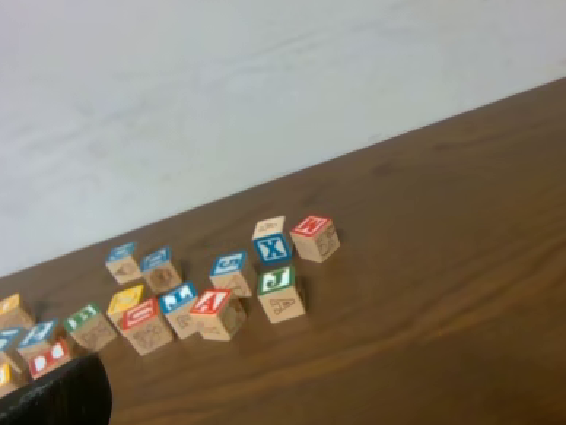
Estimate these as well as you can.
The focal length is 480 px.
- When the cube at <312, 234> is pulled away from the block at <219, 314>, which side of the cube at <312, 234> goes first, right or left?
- Right
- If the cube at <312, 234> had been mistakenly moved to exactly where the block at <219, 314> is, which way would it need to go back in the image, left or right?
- Right
